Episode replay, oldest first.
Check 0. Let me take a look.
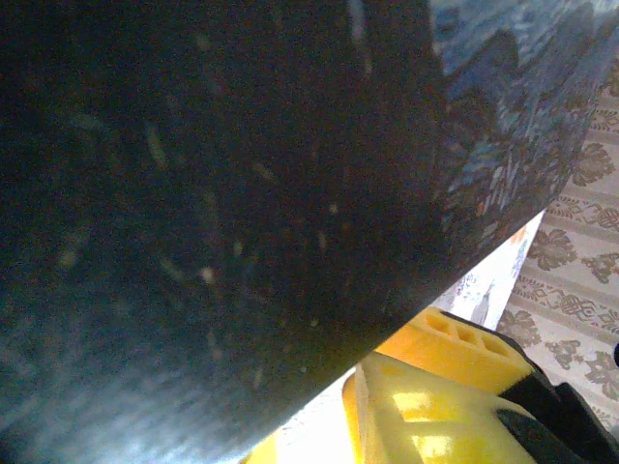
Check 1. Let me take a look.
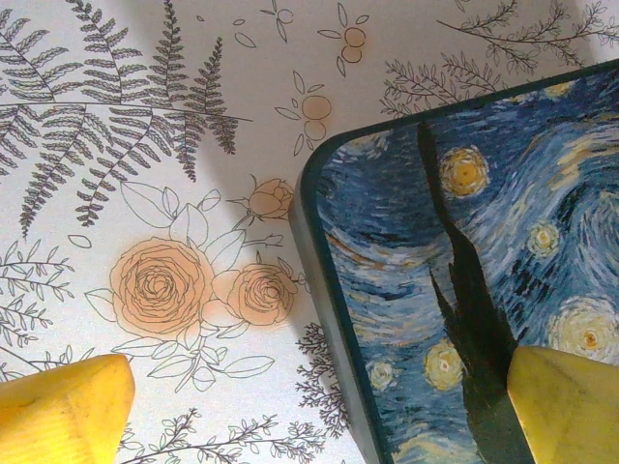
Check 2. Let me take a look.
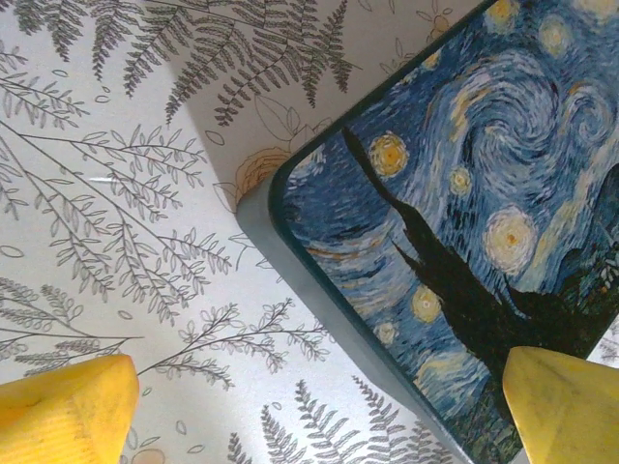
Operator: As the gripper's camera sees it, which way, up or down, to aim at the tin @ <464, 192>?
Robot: up
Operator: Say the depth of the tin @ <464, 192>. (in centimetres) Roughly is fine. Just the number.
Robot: 12
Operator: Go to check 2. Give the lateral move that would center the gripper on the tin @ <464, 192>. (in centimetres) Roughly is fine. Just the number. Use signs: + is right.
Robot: 5
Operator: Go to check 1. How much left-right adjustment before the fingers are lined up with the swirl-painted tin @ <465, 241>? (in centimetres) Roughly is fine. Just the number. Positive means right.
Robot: 4
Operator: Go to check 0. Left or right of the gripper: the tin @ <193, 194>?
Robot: left
